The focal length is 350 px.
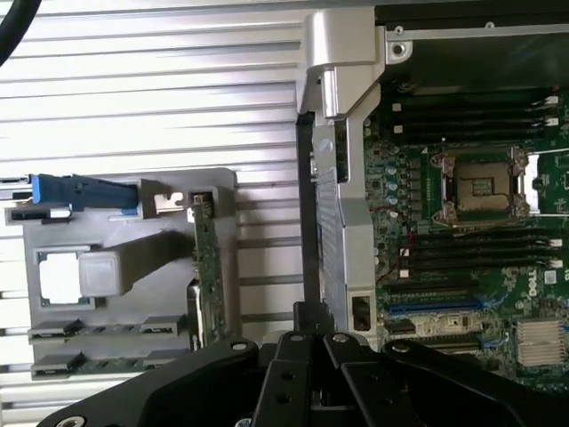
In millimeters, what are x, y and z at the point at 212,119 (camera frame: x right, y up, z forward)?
(-73, 100, 357)

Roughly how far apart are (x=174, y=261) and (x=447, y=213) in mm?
276

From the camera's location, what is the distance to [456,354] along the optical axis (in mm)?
349

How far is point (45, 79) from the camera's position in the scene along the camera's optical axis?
0.35 m

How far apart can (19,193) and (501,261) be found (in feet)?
1.32

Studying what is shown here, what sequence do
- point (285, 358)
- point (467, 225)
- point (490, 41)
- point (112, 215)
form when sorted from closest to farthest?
point (285, 358)
point (490, 41)
point (112, 215)
point (467, 225)

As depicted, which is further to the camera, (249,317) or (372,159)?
(249,317)

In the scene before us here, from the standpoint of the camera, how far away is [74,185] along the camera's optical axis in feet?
0.73

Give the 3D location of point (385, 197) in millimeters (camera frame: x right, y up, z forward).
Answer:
(99, 19, 342)

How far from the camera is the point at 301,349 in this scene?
0.337ft

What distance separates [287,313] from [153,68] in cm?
28.6

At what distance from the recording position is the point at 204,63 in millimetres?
352

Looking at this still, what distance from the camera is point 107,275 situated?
216 millimetres

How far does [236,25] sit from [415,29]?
0.724 ft

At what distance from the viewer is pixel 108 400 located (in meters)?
0.08

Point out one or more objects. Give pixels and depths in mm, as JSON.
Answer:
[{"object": "gpu", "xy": [206, 258], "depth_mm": 298}]

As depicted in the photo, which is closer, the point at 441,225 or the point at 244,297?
the point at 441,225

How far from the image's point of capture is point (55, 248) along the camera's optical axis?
34.6 centimetres
